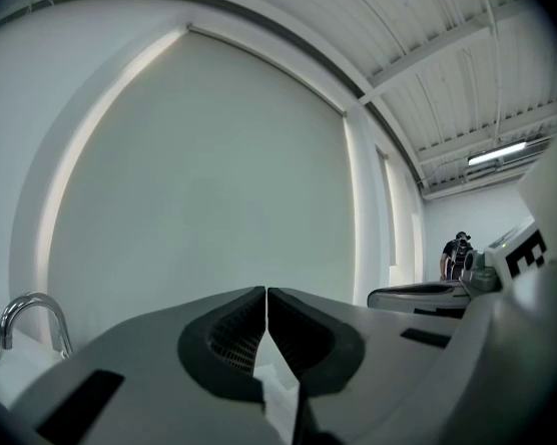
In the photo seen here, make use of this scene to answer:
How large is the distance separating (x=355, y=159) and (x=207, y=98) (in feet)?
3.663

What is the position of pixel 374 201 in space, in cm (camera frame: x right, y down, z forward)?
(68.1, -13.9, 98.8)

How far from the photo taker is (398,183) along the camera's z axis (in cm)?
167.2

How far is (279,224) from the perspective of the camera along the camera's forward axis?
63.3 centimetres

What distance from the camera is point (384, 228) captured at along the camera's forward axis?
984 millimetres

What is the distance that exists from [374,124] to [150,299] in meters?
2.144

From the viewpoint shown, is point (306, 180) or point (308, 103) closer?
point (306, 180)

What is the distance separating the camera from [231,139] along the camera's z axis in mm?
546

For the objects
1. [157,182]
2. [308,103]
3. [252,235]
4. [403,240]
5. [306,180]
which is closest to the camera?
[157,182]

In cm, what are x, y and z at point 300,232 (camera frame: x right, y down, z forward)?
(10.0, 4.4, 69.7)

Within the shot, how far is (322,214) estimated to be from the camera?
807 millimetres

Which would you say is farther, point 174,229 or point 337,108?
point 337,108

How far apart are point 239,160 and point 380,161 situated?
1.868 meters

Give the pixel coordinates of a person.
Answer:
[456,254]

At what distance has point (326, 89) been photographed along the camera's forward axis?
3.344 feet

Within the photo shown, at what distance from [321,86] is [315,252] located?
132.2 cm

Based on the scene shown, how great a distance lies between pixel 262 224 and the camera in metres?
0.588

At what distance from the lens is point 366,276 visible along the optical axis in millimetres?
931
